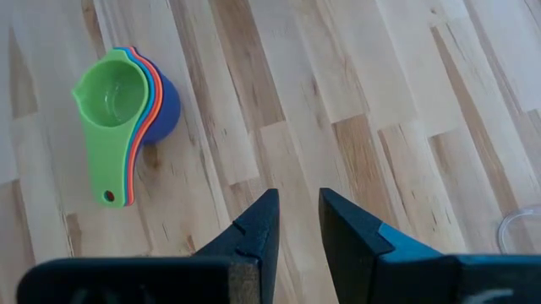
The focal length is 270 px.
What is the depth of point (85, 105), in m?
0.24
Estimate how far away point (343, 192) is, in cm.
28.5
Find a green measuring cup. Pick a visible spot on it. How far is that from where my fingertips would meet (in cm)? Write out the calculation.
Where the fingertips would meet: at (302, 199), depth ~ 10.9 cm
Green measuring cup: at (112, 89), depth ~ 26.1 cm
Forward = object depth - fingertip depth = 26.1 - 10.9 = 15.2 cm
Right of the fingertips ~ -16.8 cm
Down from the fingertips ~ -8.0 cm
Straight-line distance = sqrt(forward**2 + right**2 + down**2) = sqrt(15.2**2 + (-16.8)**2 + (-8.0)**2) = 24.0 cm
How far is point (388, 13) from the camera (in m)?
0.30
